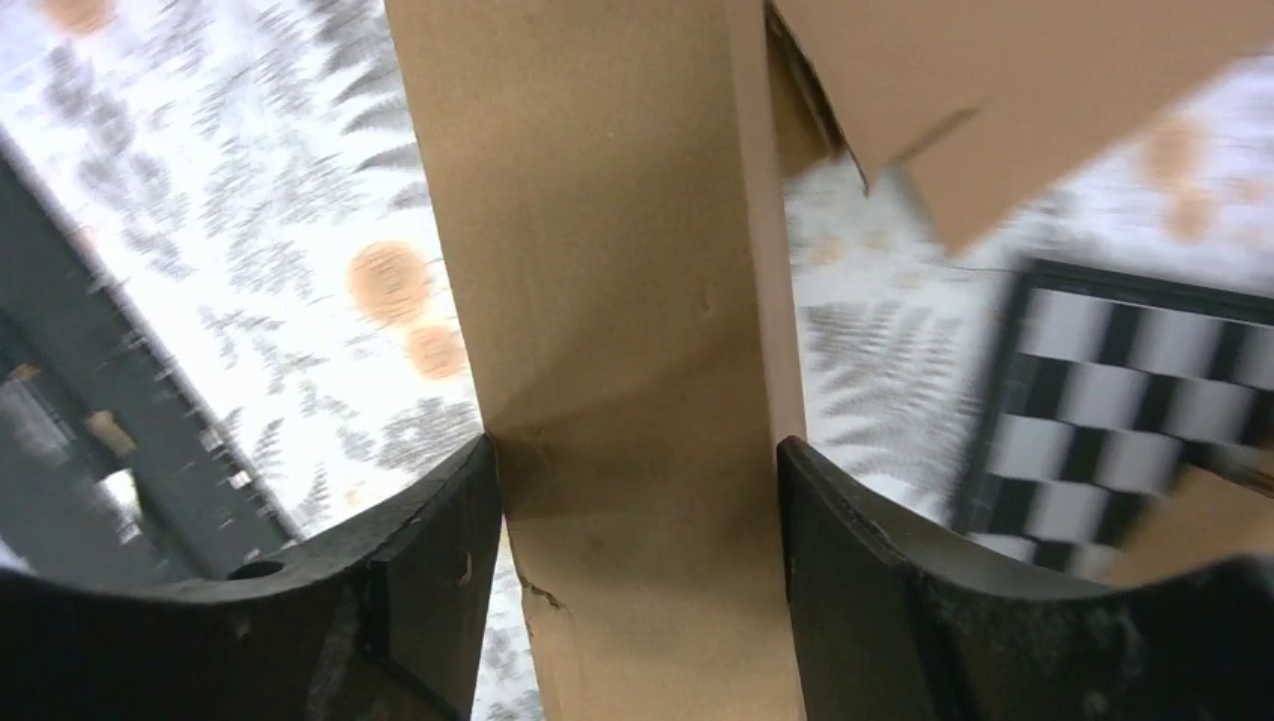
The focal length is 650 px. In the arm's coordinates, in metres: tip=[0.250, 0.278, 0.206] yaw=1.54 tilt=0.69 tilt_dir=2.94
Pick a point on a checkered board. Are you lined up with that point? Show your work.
Checkered board: pixel (1130, 382)
Going straight down, the gripper lands at: (639, 447)
Gap right in the picture ≈ 0.300 m
Gap up in the picture ≈ -0.033 m, ignoring height (the point only appears above the landing spot because of the viewpoint)
Picture right, in the arm's axes = (cos(yaw), sin(yaw)) = (cos(1.54), sin(1.54)) = (0.031, 1.000)
Picture up, in the arm's axes = (-sin(yaw), cos(yaw)) = (-1.000, 0.031)
Move = gap right * picture right + gap up * picture up = 0.300 * (0.031, 1.000) + (-0.033) * (-1.000, 0.031) = (0.042, 0.299) m
Target = tip + move = (0.250, 0.278) + (0.042, 0.299) = (0.292, 0.577) m
Distance to move = sqrt(0.042^2 + 0.299^2) = 0.302 m
Lined up (within 0.02 m)? 0.302 >= 0.02, so no
